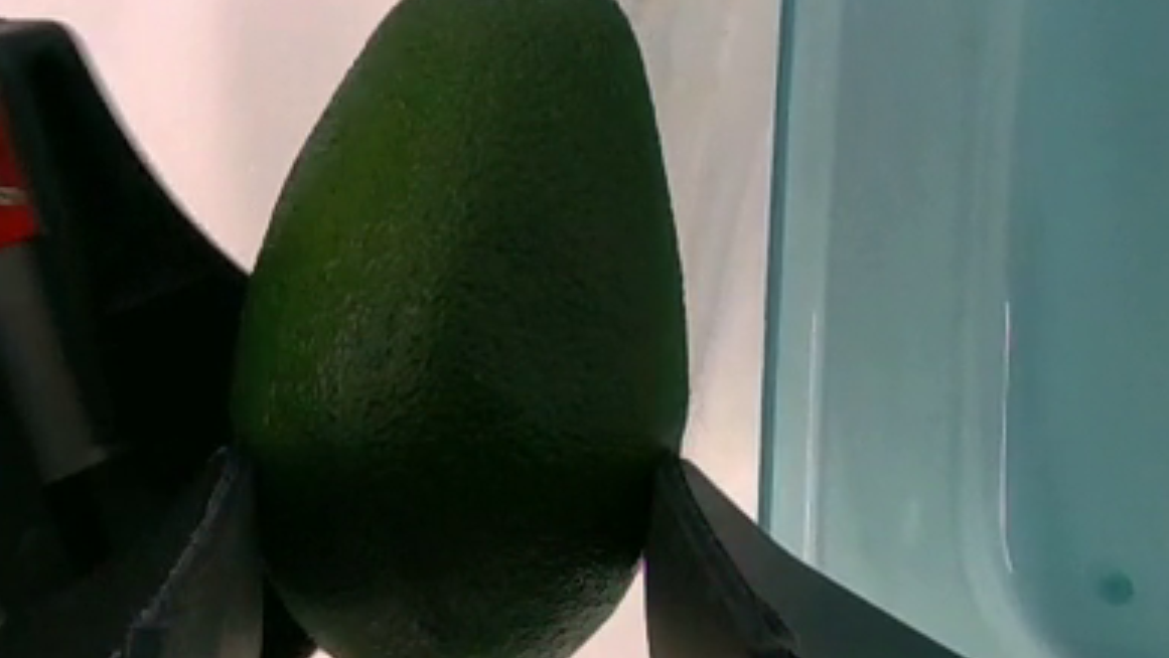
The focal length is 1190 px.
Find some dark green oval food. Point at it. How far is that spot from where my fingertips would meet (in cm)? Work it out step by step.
Where the fingertips would meet: pixel (460, 487), depth ≈ 14.9 cm
Dark green oval food: pixel (457, 372), depth ≈ 12.4 cm
Forward = object depth - fingertip depth = 12.4 - 14.9 = -2.5 cm
Right of the fingertips ≈ 0.0 cm
Down from the fingertips ≈ -1.5 cm
Straight-line distance = √(forward² + right² + down²) = √((-2.5)² + 0.0² + (-1.5)²) = 2.9 cm
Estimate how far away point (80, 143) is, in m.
0.141
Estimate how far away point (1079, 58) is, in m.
0.289
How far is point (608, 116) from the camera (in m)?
0.128
